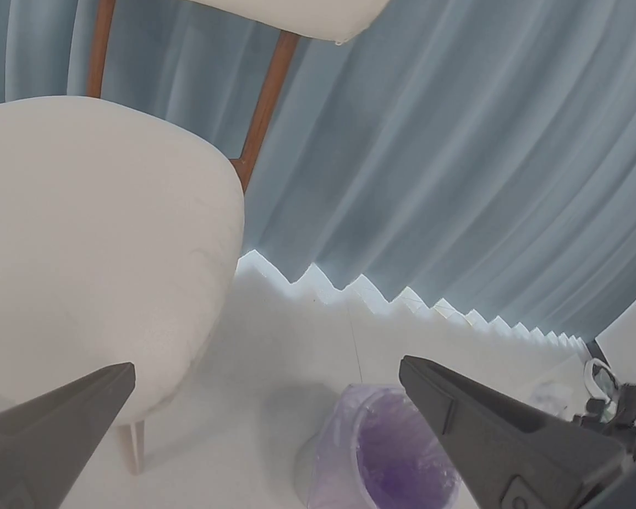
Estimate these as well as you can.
<question>Which has the larger distance to the camera, the spot at pixel column 227, row 412 or the spot at pixel column 133, row 10? Answer in a sentence.</question>
<answer>The spot at pixel column 227, row 412 is further away.</answer>
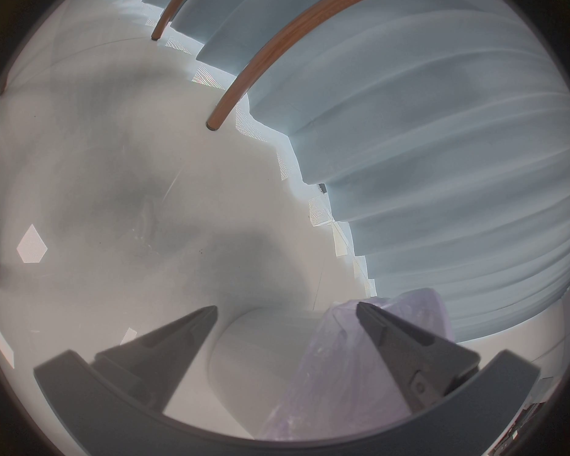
<question>Which has the larger distance to the camera, the spot at pixel column 149, row 265 or the spot at pixel column 355, row 154? Answer in a sentence.</question>
<answer>The spot at pixel column 355, row 154 is further away.</answer>
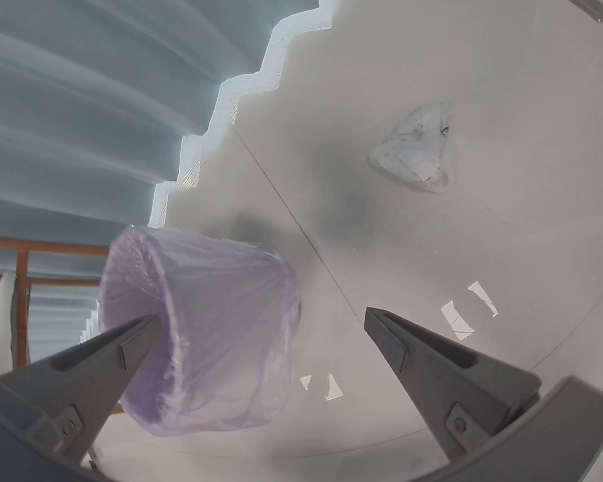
<question>Which has the larger distance to the camera, the spot at pixel column 401, row 56 or the spot at pixel column 145, row 204? Answer in a sentence.</question>
<answer>The spot at pixel column 145, row 204 is further away.</answer>
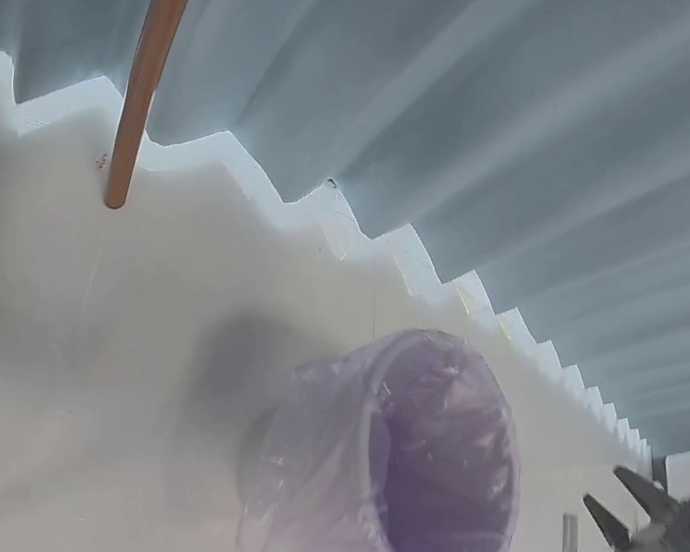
<question>Which has the larger distance to the camera, the spot at pixel column 171, row 422 or the spot at pixel column 523, row 169? Answer in a sentence.</question>
<answer>The spot at pixel column 523, row 169 is further away.</answer>
